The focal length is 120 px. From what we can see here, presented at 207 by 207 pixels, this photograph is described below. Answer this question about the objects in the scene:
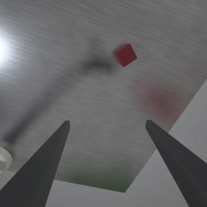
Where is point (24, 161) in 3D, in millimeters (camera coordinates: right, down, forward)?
(-225, 165, 338)

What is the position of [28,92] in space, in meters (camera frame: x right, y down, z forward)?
(-0.160, -0.024, 0.252)

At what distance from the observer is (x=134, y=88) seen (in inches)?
10.45

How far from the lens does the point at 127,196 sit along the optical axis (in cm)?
202.1

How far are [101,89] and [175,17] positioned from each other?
0.576 ft

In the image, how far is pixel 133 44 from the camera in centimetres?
22.8

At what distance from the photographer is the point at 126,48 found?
205 millimetres

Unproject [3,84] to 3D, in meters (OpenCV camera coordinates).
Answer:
(-0.206, -0.040, 0.241)

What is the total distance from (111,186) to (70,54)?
0.42 meters

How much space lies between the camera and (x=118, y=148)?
33.7 cm

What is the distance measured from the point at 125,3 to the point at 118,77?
11.9 cm

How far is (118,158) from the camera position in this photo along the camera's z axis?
1.157 feet

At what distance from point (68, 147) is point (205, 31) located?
1.235 ft

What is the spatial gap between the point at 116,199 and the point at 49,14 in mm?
2558

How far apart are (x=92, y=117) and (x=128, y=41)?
0.565 feet

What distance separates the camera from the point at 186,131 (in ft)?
4.94

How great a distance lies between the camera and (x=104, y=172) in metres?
0.38

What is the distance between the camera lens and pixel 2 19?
0.20 m

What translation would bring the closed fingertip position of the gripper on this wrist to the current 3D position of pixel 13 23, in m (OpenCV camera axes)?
(-0.157, -0.157, 0.058)
